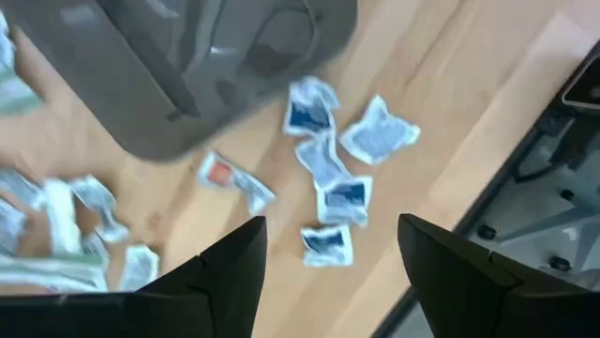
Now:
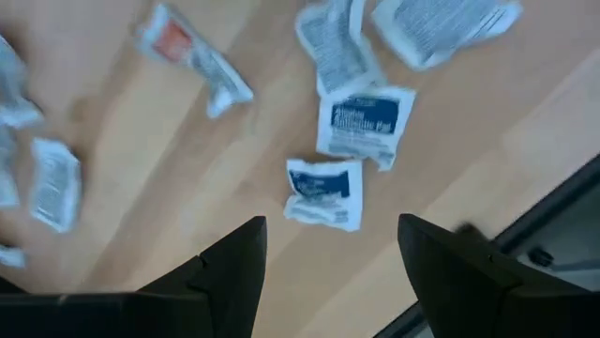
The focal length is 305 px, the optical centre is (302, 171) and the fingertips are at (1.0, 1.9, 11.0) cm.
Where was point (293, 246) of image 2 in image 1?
[312, 283]
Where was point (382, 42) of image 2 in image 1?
[349, 155]
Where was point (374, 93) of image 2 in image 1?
[348, 182]
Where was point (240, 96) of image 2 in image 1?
[267, 197]
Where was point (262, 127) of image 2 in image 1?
[282, 212]
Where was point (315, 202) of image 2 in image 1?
[323, 252]
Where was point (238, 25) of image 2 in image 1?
[259, 156]
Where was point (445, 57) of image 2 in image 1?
[387, 157]
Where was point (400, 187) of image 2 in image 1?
[374, 234]
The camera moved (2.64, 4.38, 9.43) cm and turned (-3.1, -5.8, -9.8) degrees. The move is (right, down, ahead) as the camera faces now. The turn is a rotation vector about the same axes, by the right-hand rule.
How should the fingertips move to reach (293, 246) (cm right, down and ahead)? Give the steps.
Match in image 1: (312, 283)
Lens distortion: small
With the camera's turn undone = (312, 283) rotated by (3.1, 5.8, 9.8) degrees = (325, 268)
Shift in x = 325 - 293 = 32 px
Pixels from centre = 325 - 302 = 23 px
Depth = (focal length * move right - pixels from centre * move ahead) / shift = (305 * 2.64 - 23 * 9.43) / 32 = (805.2 - 216.89) / 32 = 588.31 / 32 = 18.4 cm
Right of the camera = (x - centre x) * depth / focal length = (293 - 302) * 18.4 / 305 = -0.5 cm
Down from the camera = (y - centre y) * depth / focal length = (246 - 171) * 18.4 / 305 = 4.5 cm
From the fingertips = (right, down, depth) - fingertips = (-0.5, 4.5, 18.4) - (1.0, 1.9, 11.0) = (-1.5, 2.6, 7.4) cm
Would closing now pinch that exact spot? no
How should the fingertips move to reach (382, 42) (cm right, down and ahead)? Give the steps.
Match in image 1: (349, 155)
Lens distortion: small
With the camera's turn undone = (349, 155) rotated by (3.1, 5.8, 9.8) degrees = (385, 149)
Shift in y = 149 - 42 = 107 px
Pixels from centre = 149 - 171 = -22 px
Depth = (focal length * move down - pixels from centre * move ahead) / shift = (305 * 4.38 - (-22) * 9.43) / 107 = (1335.9 - (-207.46)) / 107 = 1543.36 / 107 = 14.4 cm
Right of the camera = (x - centre x) * depth / focal length = (382 - 302) * 14.4 / 305 = 3.8 cm
Down from the camera = (y - centre y) * depth / focal length = (42 - 171) * 14.4 / 305 = -6.1 cm
From the fingertips = (right, down, depth) - fingertips = (3.8, -6.1, 14.4) - (1.0, 1.9, 11.0) = (2.8, -8.0, 3.4) cm
Would closing now pinch that exact spot? no
